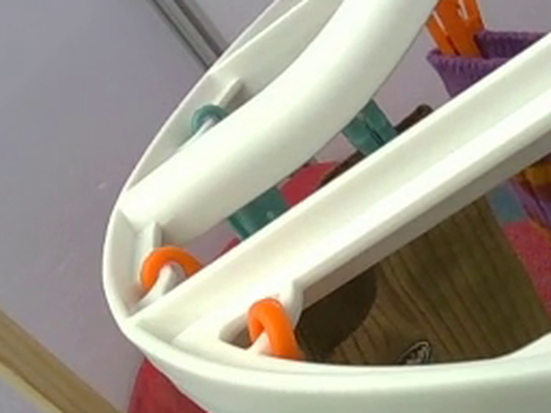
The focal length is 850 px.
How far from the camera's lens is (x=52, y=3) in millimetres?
882

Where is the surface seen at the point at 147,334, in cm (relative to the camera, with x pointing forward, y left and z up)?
(14.1, 2.1, -2.2)

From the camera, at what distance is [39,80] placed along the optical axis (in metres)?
0.873

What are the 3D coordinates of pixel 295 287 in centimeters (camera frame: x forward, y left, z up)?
(13.4, -0.3, -1.3)

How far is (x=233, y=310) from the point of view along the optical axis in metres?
0.137

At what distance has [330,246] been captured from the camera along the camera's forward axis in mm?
134

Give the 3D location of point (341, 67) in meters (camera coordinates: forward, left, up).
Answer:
(0.195, -0.015, 0.031)

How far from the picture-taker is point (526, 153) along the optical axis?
127mm

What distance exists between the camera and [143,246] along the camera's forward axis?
0.200 m

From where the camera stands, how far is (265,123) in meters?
0.203

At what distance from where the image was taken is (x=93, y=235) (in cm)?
90.2

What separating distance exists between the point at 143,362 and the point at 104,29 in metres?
0.352

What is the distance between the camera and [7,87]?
855 mm
